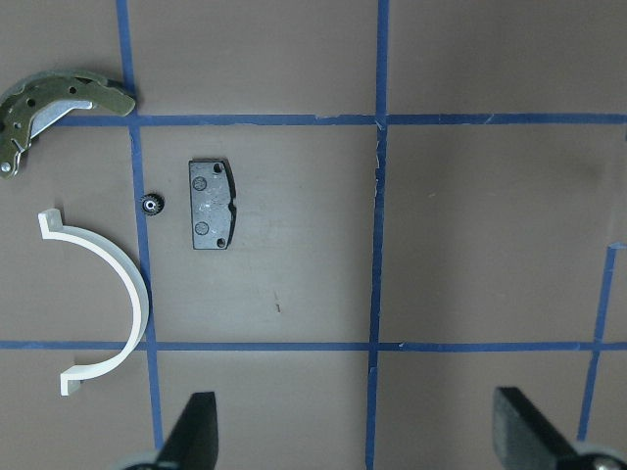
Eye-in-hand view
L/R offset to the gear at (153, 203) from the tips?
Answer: 0.176 m left, approximately.
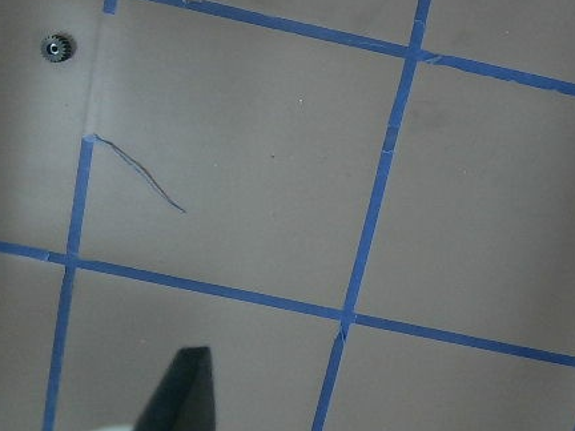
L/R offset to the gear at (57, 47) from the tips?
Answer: 0.249 m left, approximately.
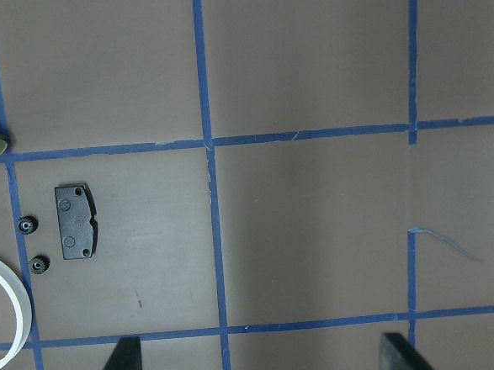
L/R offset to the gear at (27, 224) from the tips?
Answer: 0.257 m left, approximately.
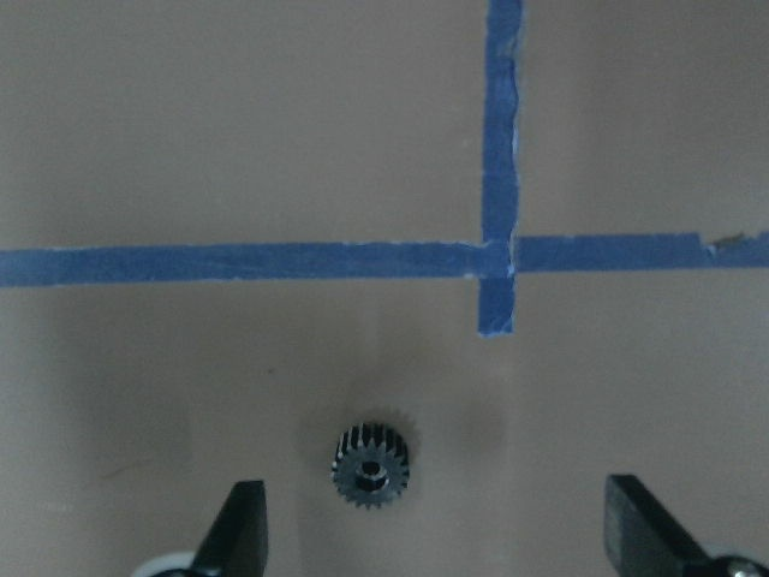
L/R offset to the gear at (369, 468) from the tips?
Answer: 0.018 m left, approximately.
